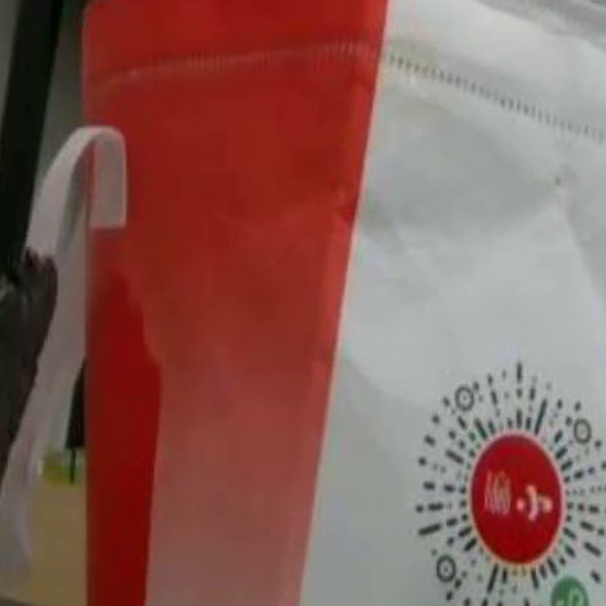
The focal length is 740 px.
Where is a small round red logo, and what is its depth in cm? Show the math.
Location: (515, 498)
Opposite edges: (471, 498), (564, 498)
Apparent size = 564 − 471 = 93 px
Actual size ≈ 2.2 cm
Distance from the camera = focal length × actual size ÷ apparent size = 740 × 2.2 ÷ 93 = 17.5 cm
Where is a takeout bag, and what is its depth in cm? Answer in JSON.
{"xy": [404, 430], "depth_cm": 17.1}
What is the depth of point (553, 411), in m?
0.175
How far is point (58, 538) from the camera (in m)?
0.627
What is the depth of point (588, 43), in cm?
19.3
